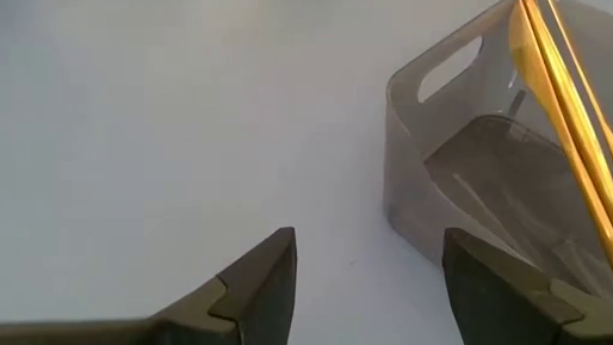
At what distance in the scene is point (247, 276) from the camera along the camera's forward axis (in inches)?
2.98

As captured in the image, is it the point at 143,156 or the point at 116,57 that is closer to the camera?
the point at 143,156

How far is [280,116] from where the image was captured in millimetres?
268

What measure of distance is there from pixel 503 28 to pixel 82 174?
0.260m

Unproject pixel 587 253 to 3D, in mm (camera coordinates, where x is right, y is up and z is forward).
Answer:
(148, -43, 191)

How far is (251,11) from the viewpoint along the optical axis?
34.9 cm

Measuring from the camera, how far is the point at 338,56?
30.4cm

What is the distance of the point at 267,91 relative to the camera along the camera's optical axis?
0.284 m

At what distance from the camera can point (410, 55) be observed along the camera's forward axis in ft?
0.983

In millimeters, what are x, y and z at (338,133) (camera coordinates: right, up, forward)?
(21, 26, 254)

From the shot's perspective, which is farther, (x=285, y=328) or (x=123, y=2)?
(x=123, y=2)

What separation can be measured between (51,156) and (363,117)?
203mm

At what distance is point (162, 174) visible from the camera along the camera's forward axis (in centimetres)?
24.3

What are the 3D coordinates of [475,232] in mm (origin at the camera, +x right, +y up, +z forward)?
(66, -23, 146)

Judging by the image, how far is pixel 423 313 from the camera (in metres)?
0.180

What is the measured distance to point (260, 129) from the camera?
0.857 feet

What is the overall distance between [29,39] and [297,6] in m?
0.225

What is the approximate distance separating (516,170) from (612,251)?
7.5 cm

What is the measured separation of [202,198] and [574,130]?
19.9 centimetres

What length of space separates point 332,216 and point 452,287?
11.8 centimetres

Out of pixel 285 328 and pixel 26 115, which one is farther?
pixel 26 115

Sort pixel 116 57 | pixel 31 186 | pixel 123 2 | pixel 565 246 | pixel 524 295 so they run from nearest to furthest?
1. pixel 524 295
2. pixel 565 246
3. pixel 31 186
4. pixel 116 57
5. pixel 123 2

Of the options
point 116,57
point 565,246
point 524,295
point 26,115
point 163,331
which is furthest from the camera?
point 116,57
